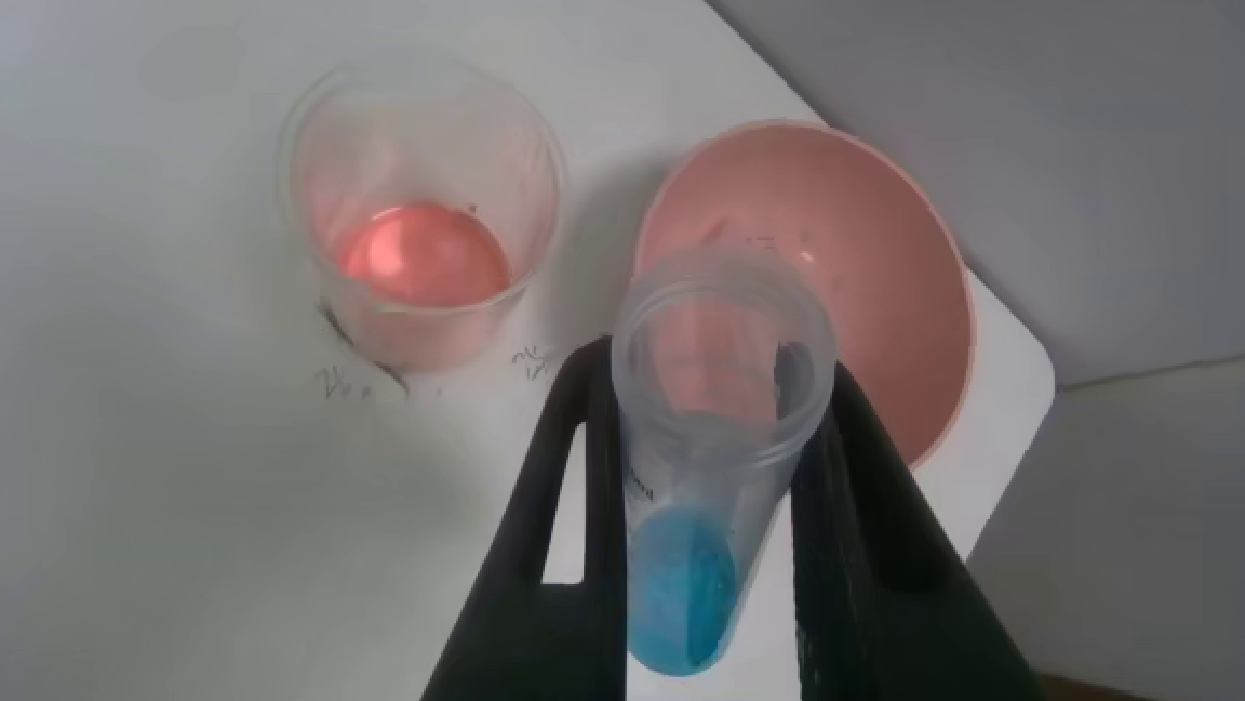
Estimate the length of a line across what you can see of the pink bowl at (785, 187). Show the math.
Real size ≈ 14.5 cm
Opposite edges: (685, 161), (971, 363)
Apparent size = sqrt((971 - 685)^2 + (363 - 161)^2) = 350 px
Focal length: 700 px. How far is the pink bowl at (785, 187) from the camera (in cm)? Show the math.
Depth = focal length * real size / apparent size = 700 * 14.5 / 350 = 29.0 cm
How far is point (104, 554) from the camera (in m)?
0.248
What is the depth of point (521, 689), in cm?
7.0
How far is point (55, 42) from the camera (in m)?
0.266
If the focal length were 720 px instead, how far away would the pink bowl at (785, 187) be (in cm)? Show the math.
Depth = focal length * real size / apparent size = 720 * 14.5 / 350 = 29.8 cm
